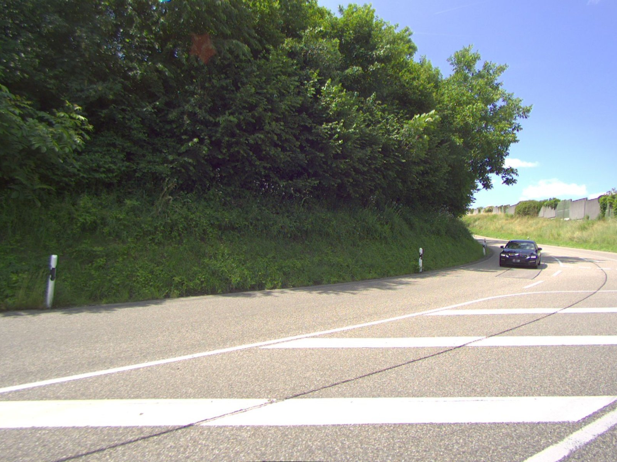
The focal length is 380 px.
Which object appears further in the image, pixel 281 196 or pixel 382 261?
pixel 382 261

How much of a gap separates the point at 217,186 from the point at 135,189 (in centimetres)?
281

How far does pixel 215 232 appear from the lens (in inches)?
472

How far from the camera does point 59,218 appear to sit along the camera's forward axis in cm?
931

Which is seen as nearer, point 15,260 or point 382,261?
point 15,260

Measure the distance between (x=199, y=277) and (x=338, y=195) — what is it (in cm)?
954

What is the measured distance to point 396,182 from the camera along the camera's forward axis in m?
20.0

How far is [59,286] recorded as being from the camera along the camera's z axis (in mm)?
7747

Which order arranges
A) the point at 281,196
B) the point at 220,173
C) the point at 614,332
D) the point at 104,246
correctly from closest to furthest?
the point at 614,332
the point at 104,246
the point at 220,173
the point at 281,196

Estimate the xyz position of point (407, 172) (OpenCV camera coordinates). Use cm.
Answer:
(515, -296, 2031)

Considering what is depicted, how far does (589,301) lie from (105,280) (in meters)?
11.8

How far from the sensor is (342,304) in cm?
838

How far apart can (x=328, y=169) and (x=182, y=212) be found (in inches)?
276

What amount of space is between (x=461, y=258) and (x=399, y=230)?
5.41m

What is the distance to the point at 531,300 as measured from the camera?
9449mm

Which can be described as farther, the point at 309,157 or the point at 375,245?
the point at 375,245

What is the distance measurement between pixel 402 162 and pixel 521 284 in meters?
9.29

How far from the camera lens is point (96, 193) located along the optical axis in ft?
34.9

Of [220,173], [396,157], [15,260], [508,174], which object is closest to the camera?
[15,260]

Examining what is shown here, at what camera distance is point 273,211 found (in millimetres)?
14518

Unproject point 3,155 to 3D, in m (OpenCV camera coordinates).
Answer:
(-7.74, -1.85, 9.26)

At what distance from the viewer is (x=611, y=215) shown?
53536 mm

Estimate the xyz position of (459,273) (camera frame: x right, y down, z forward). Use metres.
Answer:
(6.19, 1.68, 15.90)
